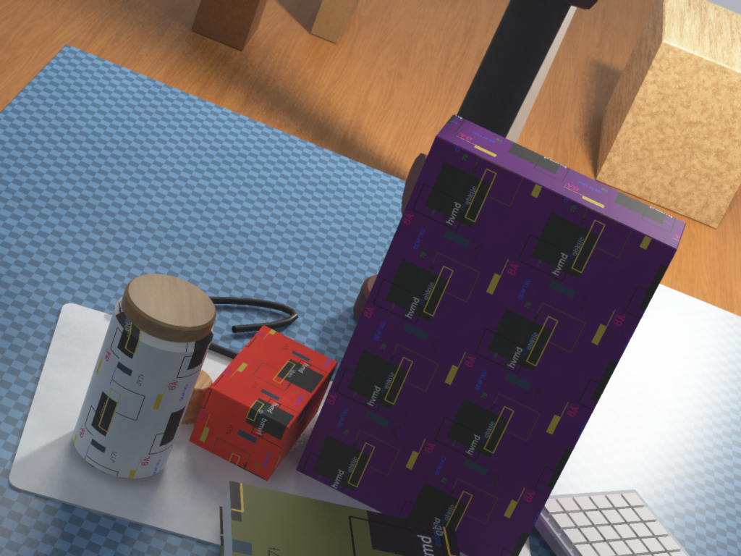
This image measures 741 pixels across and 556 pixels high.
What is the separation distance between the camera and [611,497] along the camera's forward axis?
150.2cm

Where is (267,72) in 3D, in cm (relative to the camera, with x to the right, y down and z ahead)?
(-24.4, -48.6, 399.2)

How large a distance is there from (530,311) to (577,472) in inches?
12.60

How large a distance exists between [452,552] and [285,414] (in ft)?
0.570

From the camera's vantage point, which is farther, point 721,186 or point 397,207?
point 721,186

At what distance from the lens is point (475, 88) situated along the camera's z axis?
1.506m

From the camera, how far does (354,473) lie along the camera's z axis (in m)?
1.386

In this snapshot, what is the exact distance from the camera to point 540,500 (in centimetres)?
134.5

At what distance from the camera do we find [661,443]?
5.412ft

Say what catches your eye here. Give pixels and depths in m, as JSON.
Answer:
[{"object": "jar", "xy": [145, 376], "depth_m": 1.259}]

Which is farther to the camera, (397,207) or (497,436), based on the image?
(397,207)

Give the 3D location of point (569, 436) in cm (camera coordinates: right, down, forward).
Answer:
(15.5, 12.4, 131.4)

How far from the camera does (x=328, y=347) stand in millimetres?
1584

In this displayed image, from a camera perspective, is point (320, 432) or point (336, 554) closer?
point (336, 554)

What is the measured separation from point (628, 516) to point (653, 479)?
0.111m

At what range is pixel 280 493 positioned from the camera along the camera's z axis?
132.3cm

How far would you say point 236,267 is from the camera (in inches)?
64.86

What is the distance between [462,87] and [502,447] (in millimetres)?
3075
